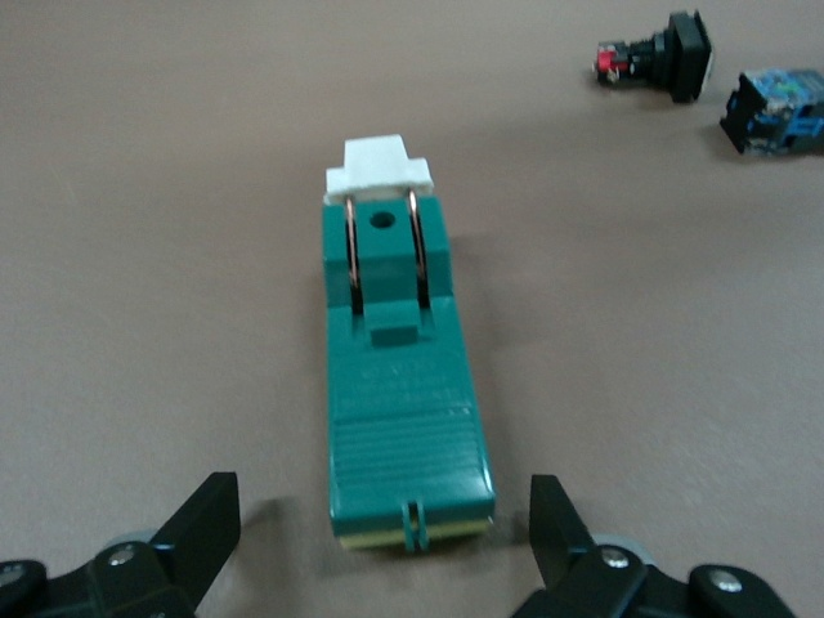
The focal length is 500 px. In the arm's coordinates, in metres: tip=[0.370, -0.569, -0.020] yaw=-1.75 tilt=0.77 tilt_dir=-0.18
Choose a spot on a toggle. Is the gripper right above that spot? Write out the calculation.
Toggle: at (379, 169)
Spot straight below the gripper: (384, 503)
Gap right in the picture: about -0.001 m
Gap up in the picture: about 0.098 m
Picture right, in the arm's axes = (cos(yaw), sin(yaw)) = (cos(-1.75), sin(-1.75)) = (-0.178, -0.984)
Picture up, in the arm's axes = (-sin(yaw), cos(yaw)) = (0.984, -0.178)
Move = gap right * picture right + gap up * picture up = -0.001 * (-0.178, -0.984) + 0.098 * (0.984, -0.178) = (0.097, -0.016) m
New position = tip + move = (0.370, -0.569) + (0.097, -0.016) = (0.467, -0.585) m
Length of the move = sqrt(0.097^2 + (-0.016)^2) = 0.098 m
Lined up (within 0.02 m)? 0.098 >= 0.02, so no
